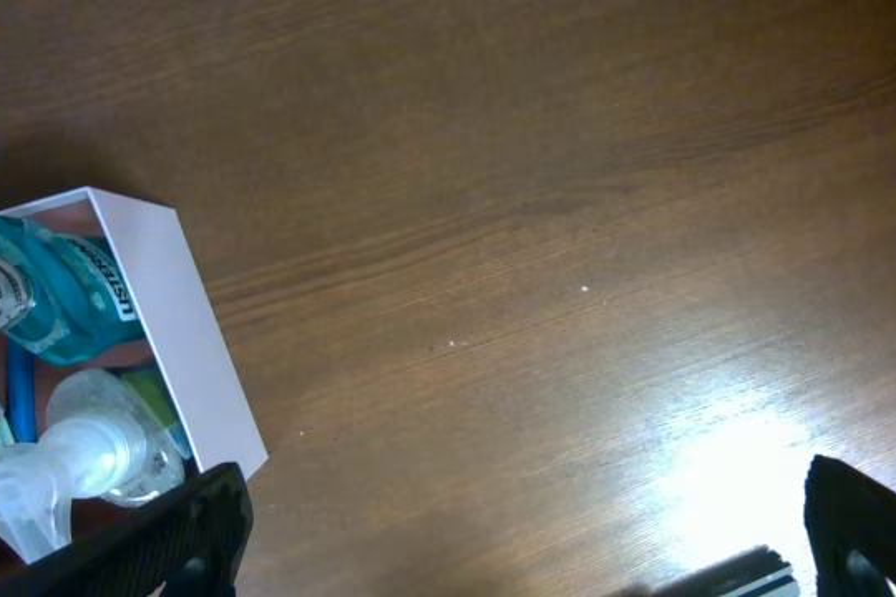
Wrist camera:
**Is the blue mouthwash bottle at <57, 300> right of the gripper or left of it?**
left

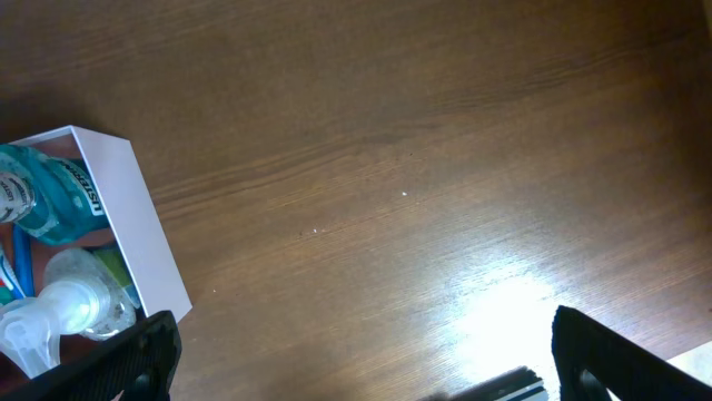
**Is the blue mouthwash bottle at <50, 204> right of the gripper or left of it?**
left

